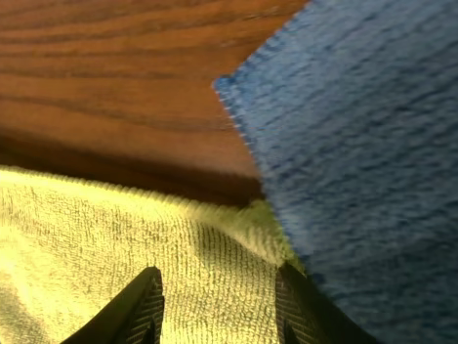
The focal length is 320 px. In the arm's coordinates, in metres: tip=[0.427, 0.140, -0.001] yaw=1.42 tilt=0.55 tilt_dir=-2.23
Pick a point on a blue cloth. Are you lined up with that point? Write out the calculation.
Blue cloth: at (377, 101)
Where the gripper would land: (230, 277)
Offset right in the image ≈ 0.039 m
Offset up in the image ≈ 0.056 m
Image right, in the arm's axes = (cos(yaw), sin(yaw)) = (cos(1.42), sin(1.42)) = (0.150, 0.989)
Image up, in the arm's axes = (-sin(yaw), cos(yaw)) = (-0.989, 0.150)
Move = offset right × image right + offset up × image up = 0.039 × (0.150, 0.989) + 0.056 × (-0.989, 0.150) = (-0.050, 0.047) m
Target = tip + move = (0.427, 0.140) + (-0.050, 0.047) = (0.377, 0.187) m
Length of the move = √((-0.050)² + 0.047²) = 0.069 m
Lined up (within 0.02 m)? 0.069 ≥ 0.02, so no
